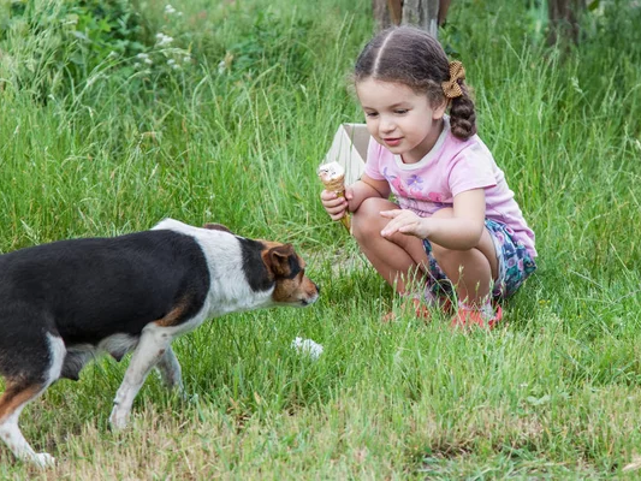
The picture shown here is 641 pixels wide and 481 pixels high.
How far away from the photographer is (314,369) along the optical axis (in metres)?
3.87

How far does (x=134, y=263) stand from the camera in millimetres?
3475

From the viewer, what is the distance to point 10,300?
3229 mm

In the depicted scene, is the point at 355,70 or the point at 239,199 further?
the point at 239,199

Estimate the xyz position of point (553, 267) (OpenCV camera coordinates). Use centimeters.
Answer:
(116, 13, 500)

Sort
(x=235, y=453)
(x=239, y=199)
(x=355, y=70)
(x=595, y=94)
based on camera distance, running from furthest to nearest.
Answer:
1. (x=595, y=94)
2. (x=239, y=199)
3. (x=355, y=70)
4. (x=235, y=453)

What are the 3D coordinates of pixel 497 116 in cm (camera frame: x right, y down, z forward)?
(111, -78, 631)

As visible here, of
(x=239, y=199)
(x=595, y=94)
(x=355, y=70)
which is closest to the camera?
(x=355, y=70)

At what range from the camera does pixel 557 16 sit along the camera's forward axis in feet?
25.2

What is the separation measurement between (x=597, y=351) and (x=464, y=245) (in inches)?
26.5

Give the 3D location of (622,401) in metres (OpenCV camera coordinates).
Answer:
(1.08, 0.57, 3.60)

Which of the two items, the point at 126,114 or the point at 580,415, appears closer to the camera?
the point at 580,415

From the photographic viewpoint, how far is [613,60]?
7.36m

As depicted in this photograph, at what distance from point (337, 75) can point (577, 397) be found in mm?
3701

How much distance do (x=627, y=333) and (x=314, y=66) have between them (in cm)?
358

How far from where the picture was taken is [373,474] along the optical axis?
3.07 metres

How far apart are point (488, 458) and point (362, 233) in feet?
5.21

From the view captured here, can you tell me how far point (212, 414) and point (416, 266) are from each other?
1448mm

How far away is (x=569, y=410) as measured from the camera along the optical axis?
352 cm

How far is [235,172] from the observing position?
5.79 meters

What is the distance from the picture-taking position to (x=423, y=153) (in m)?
4.41

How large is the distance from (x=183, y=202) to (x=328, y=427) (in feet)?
7.84
